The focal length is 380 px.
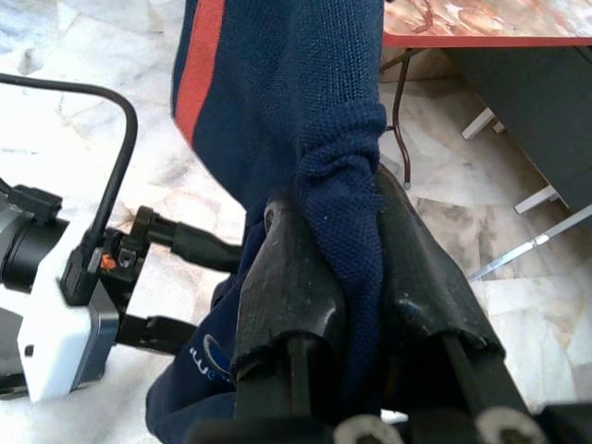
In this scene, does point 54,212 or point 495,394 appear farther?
point 54,212

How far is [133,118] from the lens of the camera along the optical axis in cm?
19.5

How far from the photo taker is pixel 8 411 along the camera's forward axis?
713 mm

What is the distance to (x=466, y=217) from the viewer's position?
52.08 inches

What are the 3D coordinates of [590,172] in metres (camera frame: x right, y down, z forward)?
(0.899, -0.135, 1.137)

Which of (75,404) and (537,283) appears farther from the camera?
(537,283)

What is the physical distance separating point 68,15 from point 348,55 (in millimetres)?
1440

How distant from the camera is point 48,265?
178 mm

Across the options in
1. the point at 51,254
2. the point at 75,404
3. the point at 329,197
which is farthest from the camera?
the point at 75,404

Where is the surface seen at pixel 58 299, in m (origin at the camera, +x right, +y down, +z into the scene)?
(-0.107, 0.037, 0.166)

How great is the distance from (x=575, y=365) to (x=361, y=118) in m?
1.46

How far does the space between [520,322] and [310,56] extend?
135.6 centimetres

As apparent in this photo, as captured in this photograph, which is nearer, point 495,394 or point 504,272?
point 495,394

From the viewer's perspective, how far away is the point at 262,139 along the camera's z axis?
0.12 meters

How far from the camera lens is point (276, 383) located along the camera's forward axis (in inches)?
2.41

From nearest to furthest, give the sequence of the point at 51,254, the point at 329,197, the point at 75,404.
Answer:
the point at 329,197 → the point at 51,254 → the point at 75,404

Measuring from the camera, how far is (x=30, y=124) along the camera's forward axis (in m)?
0.97

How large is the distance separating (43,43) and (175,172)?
0.55 metres

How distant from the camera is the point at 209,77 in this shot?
0.14 metres

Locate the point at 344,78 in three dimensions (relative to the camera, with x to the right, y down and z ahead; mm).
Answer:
(9, -25, 68)

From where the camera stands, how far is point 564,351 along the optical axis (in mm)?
1167

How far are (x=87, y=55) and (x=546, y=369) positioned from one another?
66.09 inches

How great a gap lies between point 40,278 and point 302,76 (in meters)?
0.17
